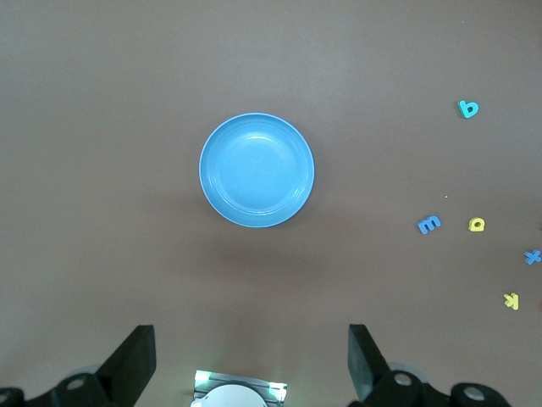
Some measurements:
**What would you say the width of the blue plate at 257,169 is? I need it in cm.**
19.7 centimeters

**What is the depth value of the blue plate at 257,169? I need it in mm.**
579 millimeters

